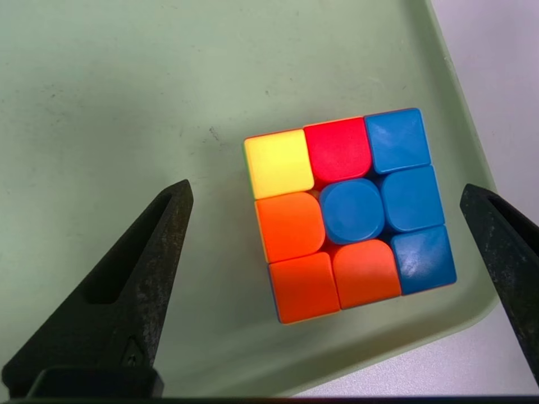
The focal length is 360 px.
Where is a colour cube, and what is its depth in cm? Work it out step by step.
Position in the image: (352, 216)
Edge pixels: (330, 121), (368, 303)
Size in pixels = √((368 − 330)² + (303 − 121)²) = 186 px
Real size ≈ 5.5 cm
Distance = focal length × real size ÷ size in pixels = 360 × 5.5 ÷ 186 = 10.6 cm
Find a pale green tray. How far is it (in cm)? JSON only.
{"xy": [80, 111], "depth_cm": 15.5}
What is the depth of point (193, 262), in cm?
15.6
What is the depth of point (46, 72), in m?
0.15
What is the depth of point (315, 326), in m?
0.16
